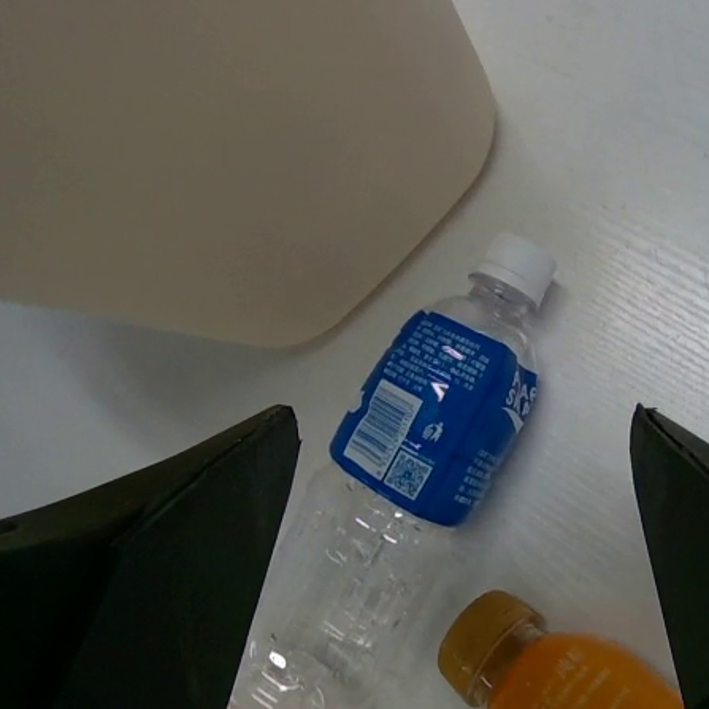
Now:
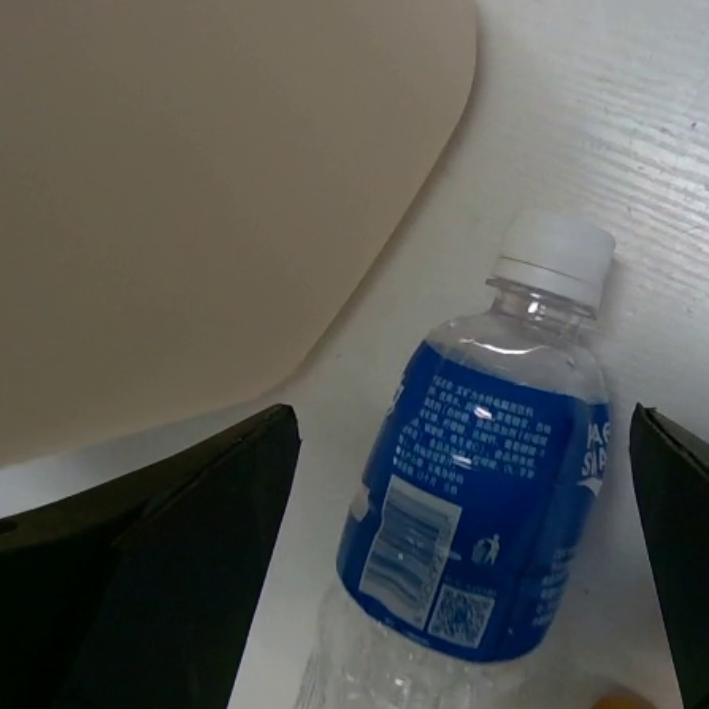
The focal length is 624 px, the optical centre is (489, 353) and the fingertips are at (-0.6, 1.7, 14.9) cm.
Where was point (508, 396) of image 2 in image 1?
[465, 335]
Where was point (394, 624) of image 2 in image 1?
[362, 477]
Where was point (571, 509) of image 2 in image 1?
[495, 425]
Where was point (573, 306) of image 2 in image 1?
[521, 298]
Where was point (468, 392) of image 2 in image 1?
[441, 329]
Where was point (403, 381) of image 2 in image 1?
[401, 329]
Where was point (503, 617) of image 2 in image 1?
[436, 484]
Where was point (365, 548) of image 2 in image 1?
[353, 428]
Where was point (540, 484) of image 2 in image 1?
[475, 396]
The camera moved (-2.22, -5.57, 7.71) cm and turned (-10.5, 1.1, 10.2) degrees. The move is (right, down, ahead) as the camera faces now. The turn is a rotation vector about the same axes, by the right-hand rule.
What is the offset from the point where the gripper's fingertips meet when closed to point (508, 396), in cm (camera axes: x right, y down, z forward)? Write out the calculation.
In image 1: (465, 335)
Lens distortion: small
Without the rotation = (465, 335) rotated by (10.5, -1.1, -10.2) degrees = (439, 225)
Parallax in y = 225 - 396 = -171 px
Pixels from centre = 225 - 353 = -128 px
Depth = (focal length * move down - pixels from centre * move ahead) / parallax = (624 * (-5.57) - (-128) * 7.71) / (-171) = (-3475.68 - (-986.88)) / (-171) = -2488.8 / (-171) = 14.6 cm
Right of the camera = (x - centre x) * depth / focal length = (508 - 489) * 14.6 / 624 = 0.4 cm
Down from the camera = (y - centre y) * depth / focal length = (396 - 353) * 14.6 / 624 = 1.0 cm
From the fingertips = (right, down, depth) - fingertips = (0.4, 1.0, 14.6) - (-0.6, 1.7, 14.9) = (1.0, -0.7, -0.3) cm
Between the fingers? yes
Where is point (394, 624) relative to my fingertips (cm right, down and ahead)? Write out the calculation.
In image 1: (362, 477)
Lens distortion: small
Without the rotation = (362, 477) rotated by (10.5, -1.1, -10.2) degrees = (366, 383)
Parallax in y = 383 - 624 = -241 px
Pixels from centre = 383 - 353 = 30 px
Depth = (focal length * move down - pixels from centre * move ahead) / parallax = (624 * (-5.57) - 30 * 7.71) / (-241) = (-3475.68 - 231.3) / (-241) = -3706.98 / (-241) = 15.4 cm
Right of the camera = (x - centre x) * depth / focal length = (394 - 489) * 15.4 / 624 = -2.3 cm
Down from the camera = (y - centre y) * depth / focal length = (624 - 353) * 15.4 / 624 = 6.7 cm
From the fingertips = (right, down, depth) - fingertips = (-2.3, 6.7, 15.4) - (-0.6, 1.7, 14.9) = (-1.7, 5.0, 0.5) cm
Between the fingers? no
